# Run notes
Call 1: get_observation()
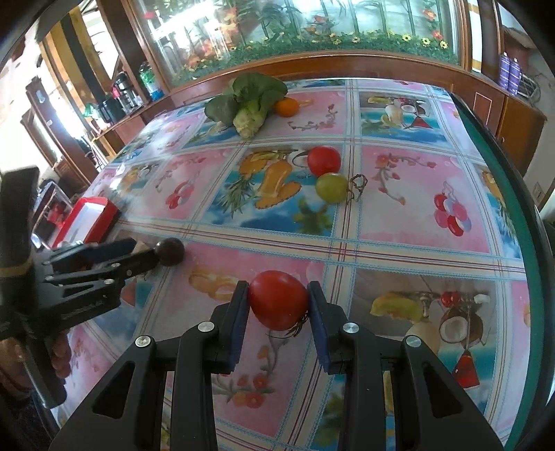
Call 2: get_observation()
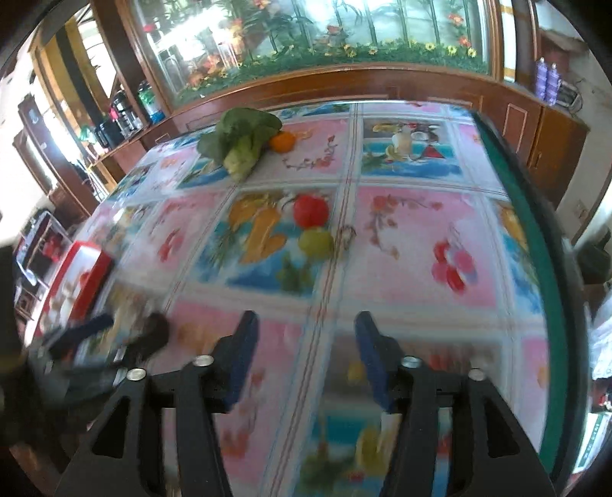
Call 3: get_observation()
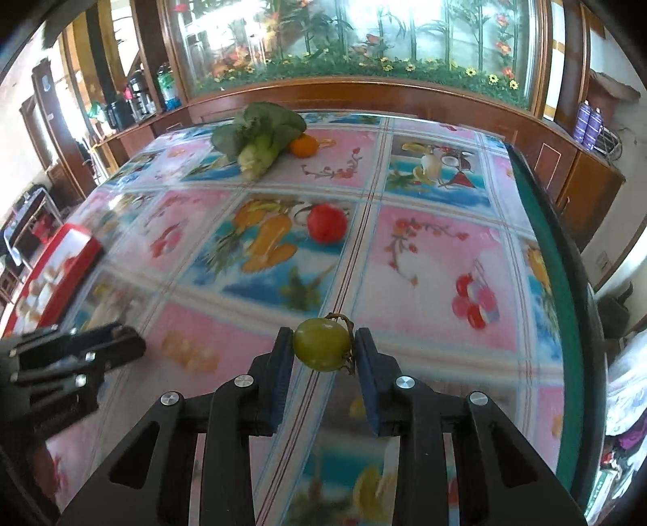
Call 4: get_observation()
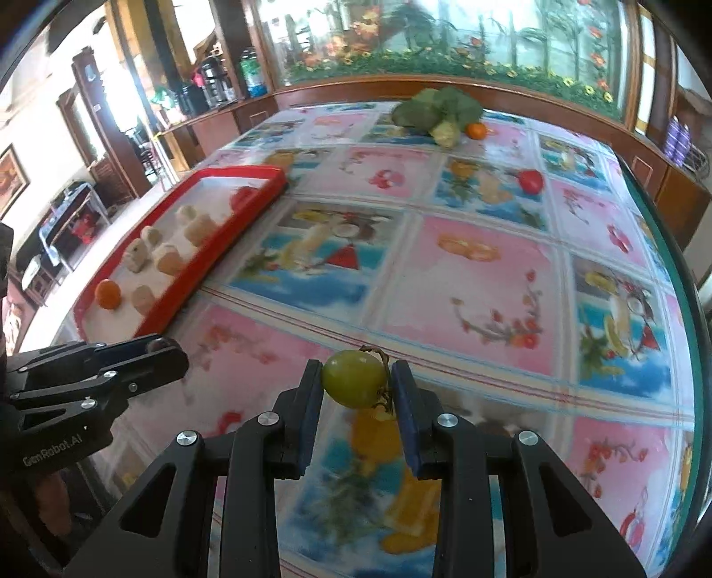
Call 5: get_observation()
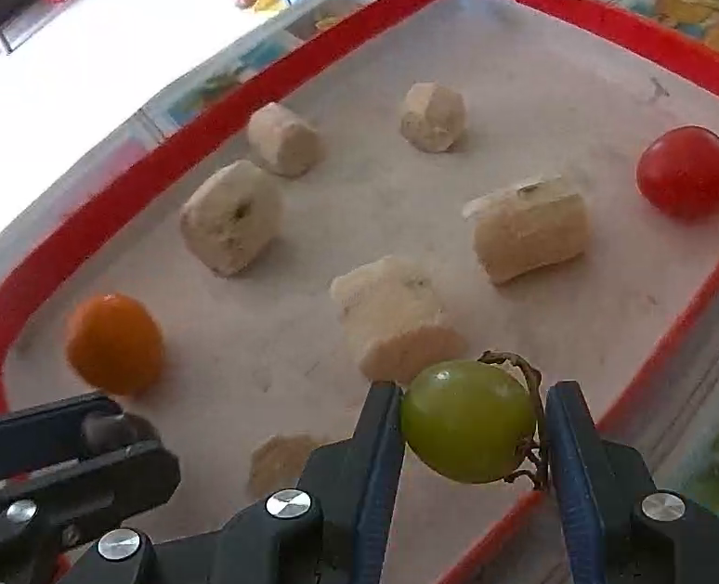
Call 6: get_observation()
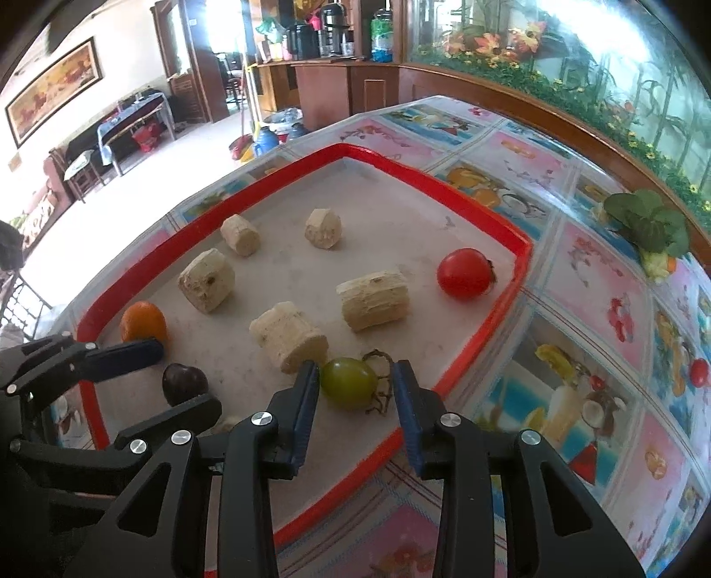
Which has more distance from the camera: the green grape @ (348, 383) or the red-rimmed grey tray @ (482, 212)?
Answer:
the red-rimmed grey tray
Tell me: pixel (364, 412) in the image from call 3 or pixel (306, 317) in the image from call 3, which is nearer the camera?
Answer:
pixel (364, 412) in the image from call 3
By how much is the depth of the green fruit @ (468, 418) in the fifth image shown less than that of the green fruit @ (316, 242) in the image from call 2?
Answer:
69 mm
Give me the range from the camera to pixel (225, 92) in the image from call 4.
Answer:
1207 mm
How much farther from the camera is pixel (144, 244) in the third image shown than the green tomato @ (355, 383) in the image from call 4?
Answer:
122 mm
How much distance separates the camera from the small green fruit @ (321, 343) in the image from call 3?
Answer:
105 mm
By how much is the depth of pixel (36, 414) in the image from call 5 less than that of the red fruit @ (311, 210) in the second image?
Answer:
46 mm
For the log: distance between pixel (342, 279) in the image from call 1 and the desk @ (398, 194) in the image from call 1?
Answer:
94 mm
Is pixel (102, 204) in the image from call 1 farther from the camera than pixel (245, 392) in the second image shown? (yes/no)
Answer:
yes
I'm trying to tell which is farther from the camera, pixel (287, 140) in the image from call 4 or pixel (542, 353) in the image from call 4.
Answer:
pixel (287, 140) in the image from call 4
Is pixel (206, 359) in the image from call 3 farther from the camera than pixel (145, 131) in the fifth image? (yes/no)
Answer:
no
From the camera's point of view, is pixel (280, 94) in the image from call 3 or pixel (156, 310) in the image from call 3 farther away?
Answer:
pixel (280, 94) in the image from call 3
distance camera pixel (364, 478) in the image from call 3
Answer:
96 mm
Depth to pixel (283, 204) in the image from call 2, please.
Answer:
239 mm
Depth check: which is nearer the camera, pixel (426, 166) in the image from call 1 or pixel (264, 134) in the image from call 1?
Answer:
pixel (426, 166) in the image from call 1
